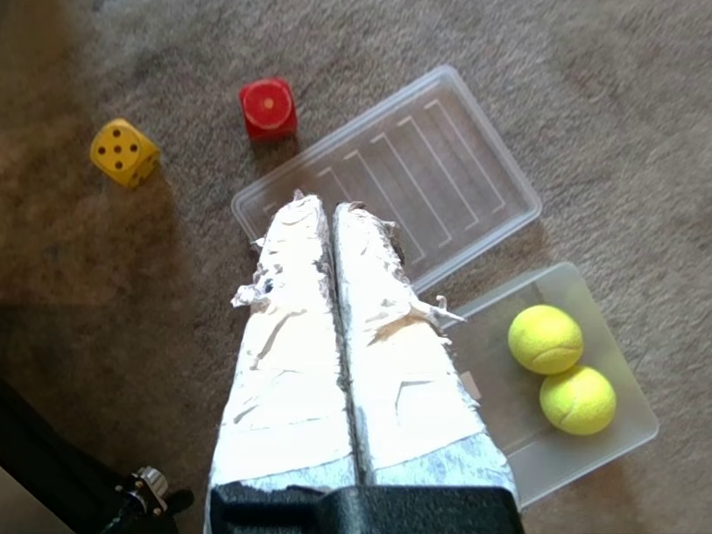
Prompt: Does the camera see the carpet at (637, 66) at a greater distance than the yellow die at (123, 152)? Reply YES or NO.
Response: YES

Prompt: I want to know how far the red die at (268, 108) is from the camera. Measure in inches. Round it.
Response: 21

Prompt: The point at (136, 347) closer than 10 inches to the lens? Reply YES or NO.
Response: NO

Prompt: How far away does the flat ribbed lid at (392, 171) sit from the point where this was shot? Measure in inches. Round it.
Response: 23

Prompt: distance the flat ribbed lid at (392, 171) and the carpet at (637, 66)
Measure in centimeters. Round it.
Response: 28

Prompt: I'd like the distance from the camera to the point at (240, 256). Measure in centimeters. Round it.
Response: 57

